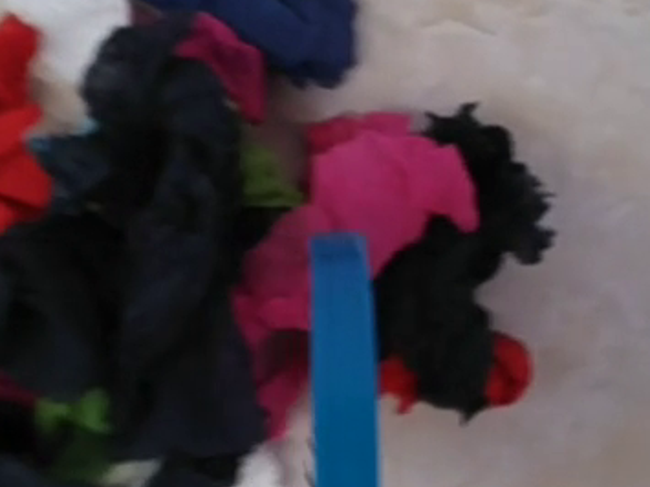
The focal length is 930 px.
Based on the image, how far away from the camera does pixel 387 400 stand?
11.00 inches

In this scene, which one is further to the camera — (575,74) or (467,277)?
(575,74)

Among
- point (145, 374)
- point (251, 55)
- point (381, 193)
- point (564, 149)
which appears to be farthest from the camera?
point (564, 149)

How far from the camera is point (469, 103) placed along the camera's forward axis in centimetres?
31.0

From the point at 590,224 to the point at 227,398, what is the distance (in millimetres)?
144

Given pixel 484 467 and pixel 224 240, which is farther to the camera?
pixel 484 467

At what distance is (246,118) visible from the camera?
0.279 meters

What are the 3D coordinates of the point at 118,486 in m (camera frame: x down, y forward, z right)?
(0.064, 0.240, -0.055)

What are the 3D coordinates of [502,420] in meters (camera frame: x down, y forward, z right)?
(0.055, 0.284, 0.055)

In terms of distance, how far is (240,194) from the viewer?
0.824 ft

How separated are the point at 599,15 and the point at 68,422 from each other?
0.230 m

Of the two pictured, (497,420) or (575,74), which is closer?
(497,420)

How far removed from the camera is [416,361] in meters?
0.255

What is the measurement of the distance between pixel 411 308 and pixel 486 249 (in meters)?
0.034

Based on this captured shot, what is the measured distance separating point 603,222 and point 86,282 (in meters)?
0.174

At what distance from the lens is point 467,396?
0.257m

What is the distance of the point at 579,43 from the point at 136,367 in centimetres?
19.8

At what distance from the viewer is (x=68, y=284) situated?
0.718 feet

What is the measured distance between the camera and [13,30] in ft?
0.878

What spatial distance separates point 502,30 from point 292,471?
6.54 inches

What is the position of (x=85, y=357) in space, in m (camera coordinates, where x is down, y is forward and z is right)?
(0.027, 0.214, -0.056)

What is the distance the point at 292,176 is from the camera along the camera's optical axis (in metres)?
0.293

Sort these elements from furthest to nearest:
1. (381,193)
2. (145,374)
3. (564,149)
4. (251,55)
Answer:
(564,149) > (251,55) > (381,193) > (145,374)
